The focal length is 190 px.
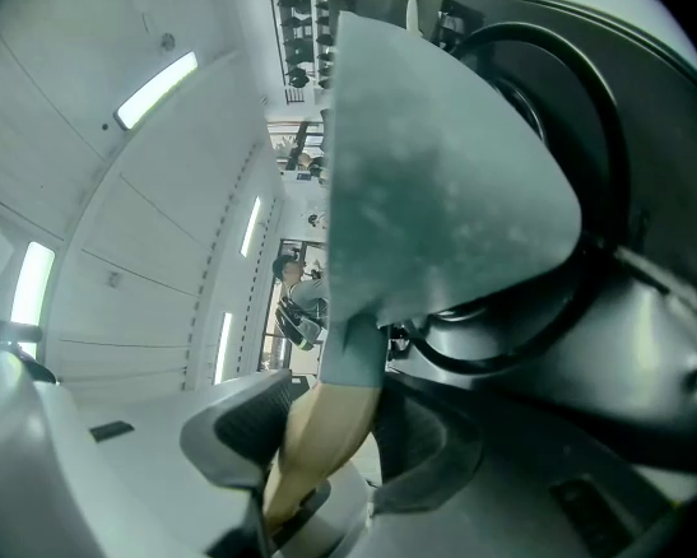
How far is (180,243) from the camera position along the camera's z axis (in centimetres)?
180.3

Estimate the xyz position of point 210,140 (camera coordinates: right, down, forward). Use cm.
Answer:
(-183.0, -191.9, 189.6)

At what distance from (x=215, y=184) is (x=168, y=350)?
7.896 ft

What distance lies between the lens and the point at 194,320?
2.195 meters

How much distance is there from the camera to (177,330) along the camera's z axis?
6.120ft

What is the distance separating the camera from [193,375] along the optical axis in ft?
6.614

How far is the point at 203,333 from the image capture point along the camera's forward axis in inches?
85.93

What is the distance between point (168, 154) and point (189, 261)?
1.328 meters

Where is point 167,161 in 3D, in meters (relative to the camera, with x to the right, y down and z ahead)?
(-1.878, -1.274, 1.325)

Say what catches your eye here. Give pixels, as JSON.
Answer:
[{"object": "pan", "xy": [431, 171]}, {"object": "handle", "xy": [333, 421]}]

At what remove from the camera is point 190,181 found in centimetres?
176.4

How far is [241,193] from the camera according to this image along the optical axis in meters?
2.835

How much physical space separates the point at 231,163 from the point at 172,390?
3501 millimetres

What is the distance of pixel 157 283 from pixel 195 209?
3.537 ft

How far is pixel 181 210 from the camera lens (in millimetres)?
1730
